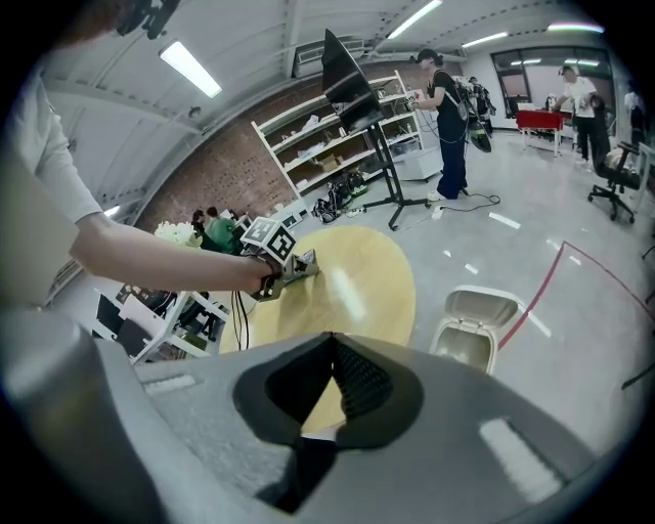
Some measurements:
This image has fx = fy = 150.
What distance separates the bin near [469, 330] from the camera?
(A) 19.1 centimetres (B) 38.0 centimetres
Answer: B
Can you tell how far the surface at [447, 231] is from the camera?
(A) 888.9 centimetres (B) 117.8 centimetres (C) 231.1 centimetres (D) 453.2 centimetres
Answer: B
What is the depth value of the table near [353, 281]?
(A) 33.7 centimetres (B) 20.7 centimetres
Answer: A
